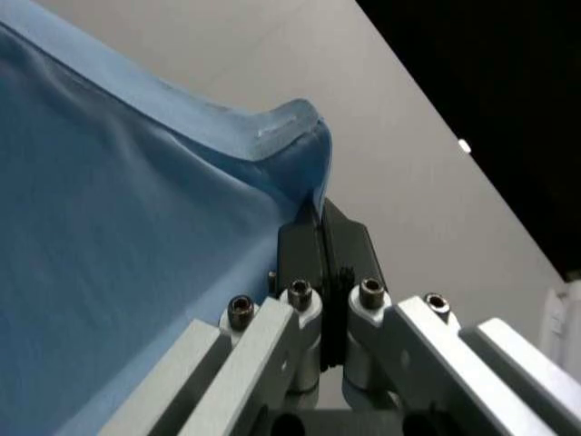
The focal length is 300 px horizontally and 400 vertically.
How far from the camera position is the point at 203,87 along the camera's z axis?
730 mm
